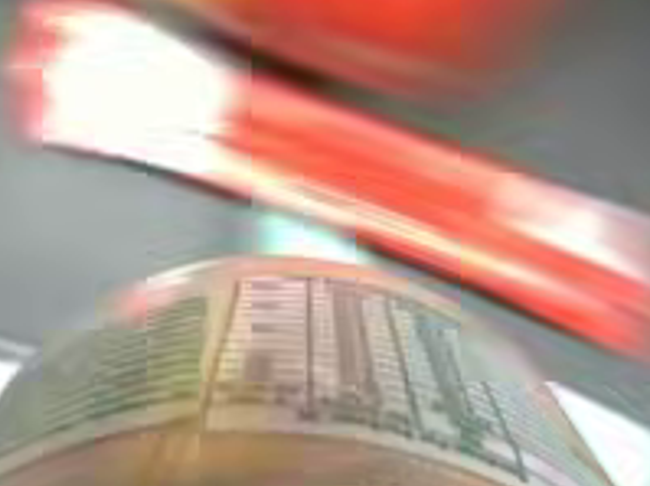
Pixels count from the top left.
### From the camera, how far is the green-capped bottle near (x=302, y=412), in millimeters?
77 millimeters

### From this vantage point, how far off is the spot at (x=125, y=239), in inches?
9.0 inches

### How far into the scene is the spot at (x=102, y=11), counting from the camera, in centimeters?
21.3 centimeters

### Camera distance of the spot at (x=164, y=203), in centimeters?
23.0 centimeters

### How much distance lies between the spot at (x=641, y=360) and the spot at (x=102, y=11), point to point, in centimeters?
15.5 centimeters

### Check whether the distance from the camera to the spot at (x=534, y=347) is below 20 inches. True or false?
true

